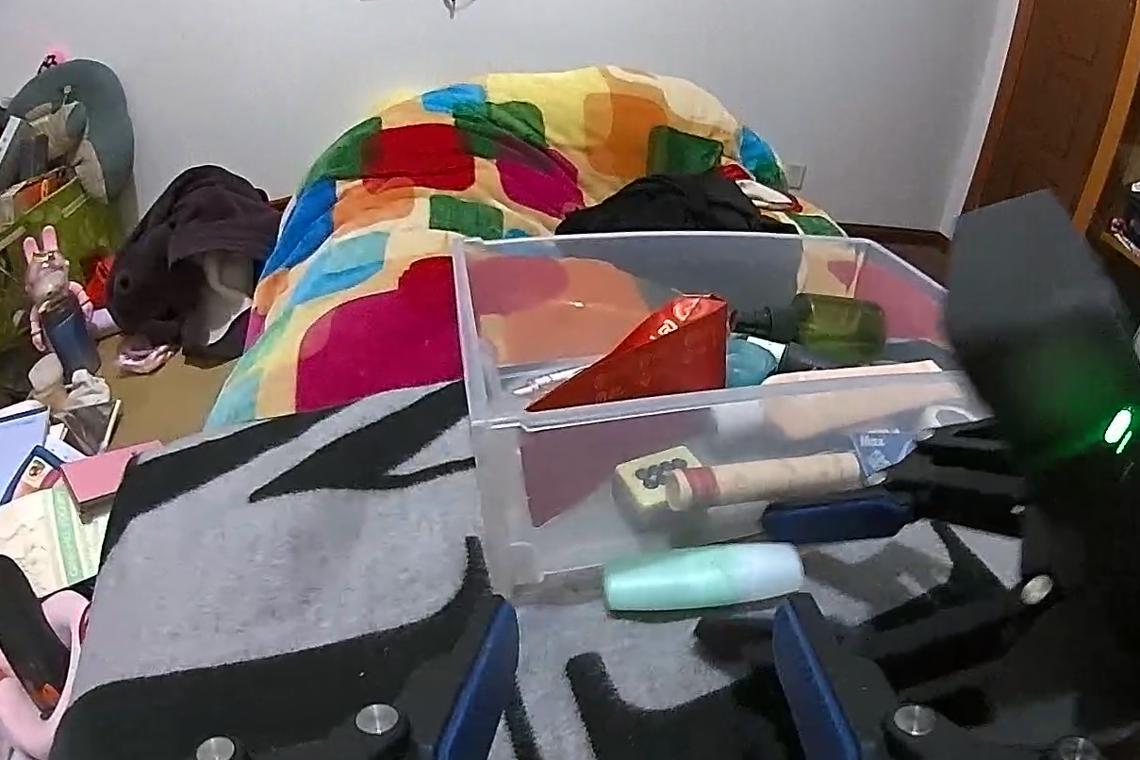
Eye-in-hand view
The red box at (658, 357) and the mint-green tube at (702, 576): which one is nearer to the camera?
mint-green tube
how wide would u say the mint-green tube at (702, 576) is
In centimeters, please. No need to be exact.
2
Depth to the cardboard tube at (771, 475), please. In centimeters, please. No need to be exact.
20
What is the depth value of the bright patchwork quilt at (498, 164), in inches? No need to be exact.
28
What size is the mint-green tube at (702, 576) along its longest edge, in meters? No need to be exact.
0.07
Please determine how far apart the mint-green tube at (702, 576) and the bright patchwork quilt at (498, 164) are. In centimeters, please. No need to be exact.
72
